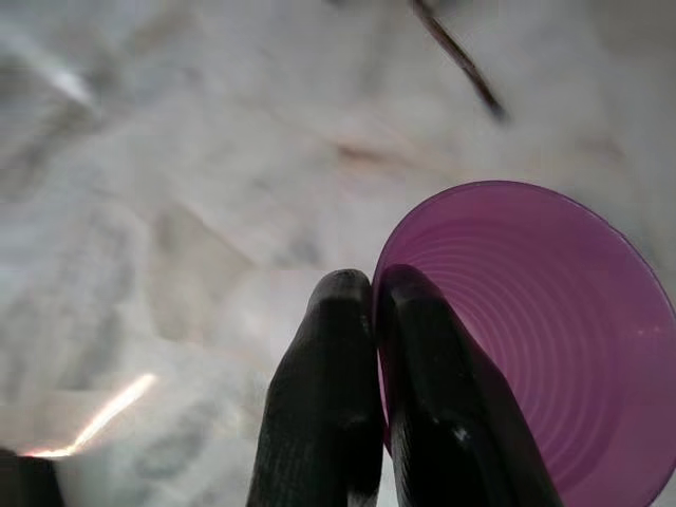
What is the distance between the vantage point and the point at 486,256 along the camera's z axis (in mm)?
132

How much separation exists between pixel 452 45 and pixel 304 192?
0.466 m

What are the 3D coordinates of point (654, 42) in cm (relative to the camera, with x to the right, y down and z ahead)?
(60.4, -39.7, 81.5)

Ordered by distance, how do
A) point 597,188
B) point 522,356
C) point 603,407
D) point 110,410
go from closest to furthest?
point 603,407, point 522,356, point 597,188, point 110,410

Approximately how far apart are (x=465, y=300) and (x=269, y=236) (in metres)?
0.827

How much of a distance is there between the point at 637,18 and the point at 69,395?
1437 mm

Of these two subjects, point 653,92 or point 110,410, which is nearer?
point 653,92

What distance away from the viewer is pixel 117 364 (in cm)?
96.0

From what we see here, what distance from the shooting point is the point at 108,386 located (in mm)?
946

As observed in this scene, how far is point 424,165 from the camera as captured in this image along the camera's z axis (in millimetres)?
868

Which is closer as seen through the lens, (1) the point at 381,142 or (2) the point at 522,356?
(2) the point at 522,356

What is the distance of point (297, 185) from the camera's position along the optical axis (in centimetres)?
96.8

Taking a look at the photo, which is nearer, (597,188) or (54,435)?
(597,188)

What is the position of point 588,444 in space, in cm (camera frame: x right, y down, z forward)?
(6.4, 5.0, 10.9)

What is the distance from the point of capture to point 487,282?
136 millimetres

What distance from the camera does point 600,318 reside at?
12.1 centimetres

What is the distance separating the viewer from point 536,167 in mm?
815

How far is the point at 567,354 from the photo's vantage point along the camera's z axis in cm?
12.5

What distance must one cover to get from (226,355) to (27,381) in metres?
0.542

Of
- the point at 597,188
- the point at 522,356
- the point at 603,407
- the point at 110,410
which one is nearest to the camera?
the point at 603,407

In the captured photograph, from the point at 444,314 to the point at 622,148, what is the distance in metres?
0.911

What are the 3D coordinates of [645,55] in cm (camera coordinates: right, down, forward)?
(58.7, -37.2, 81.3)

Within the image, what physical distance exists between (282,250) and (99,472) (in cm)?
58.8
